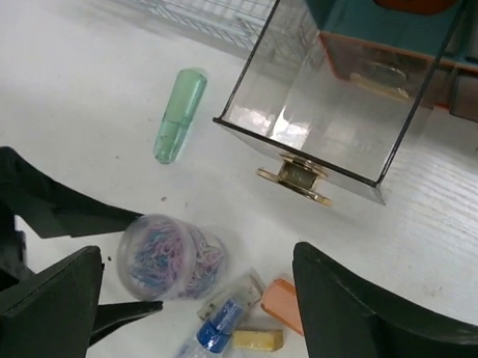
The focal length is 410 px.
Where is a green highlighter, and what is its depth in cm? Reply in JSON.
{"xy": [192, 80], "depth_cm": 35.8}
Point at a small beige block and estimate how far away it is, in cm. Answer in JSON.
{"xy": [245, 337], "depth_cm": 29.5}
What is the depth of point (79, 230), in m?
0.283
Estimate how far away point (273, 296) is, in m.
0.299
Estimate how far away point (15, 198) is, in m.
0.224
